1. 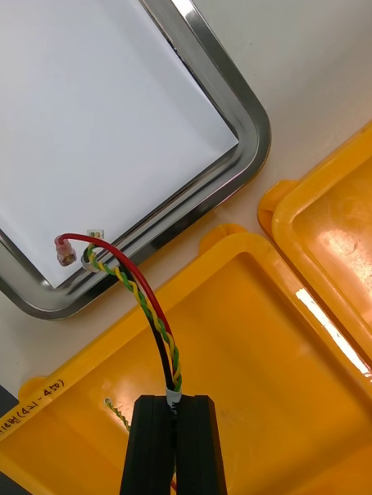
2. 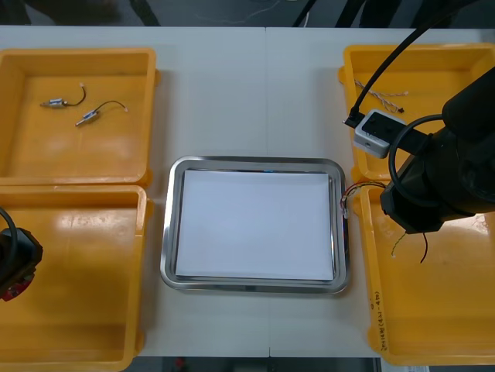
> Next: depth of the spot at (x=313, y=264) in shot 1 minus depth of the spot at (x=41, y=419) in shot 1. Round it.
-8 centimetres, approximately.
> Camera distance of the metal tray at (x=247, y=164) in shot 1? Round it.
Roughly 25 centimetres from the viewpoint.
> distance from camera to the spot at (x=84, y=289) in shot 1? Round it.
Depth: 28 centimetres.
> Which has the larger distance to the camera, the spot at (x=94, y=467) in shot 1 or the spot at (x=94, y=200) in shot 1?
The spot at (x=94, y=467) in shot 1, I'd say.
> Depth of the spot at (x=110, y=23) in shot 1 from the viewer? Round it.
24 centimetres.
